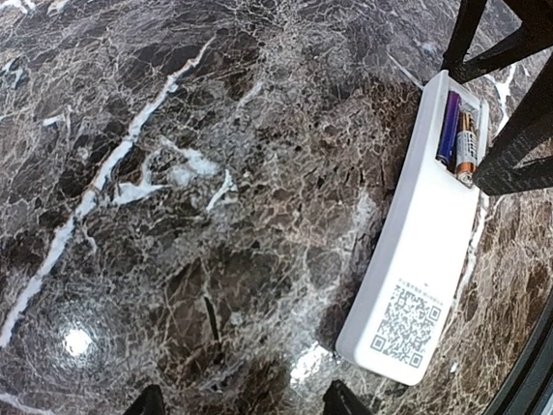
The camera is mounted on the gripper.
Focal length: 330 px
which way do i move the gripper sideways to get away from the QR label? left
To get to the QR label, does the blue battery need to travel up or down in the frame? down
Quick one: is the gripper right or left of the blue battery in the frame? left
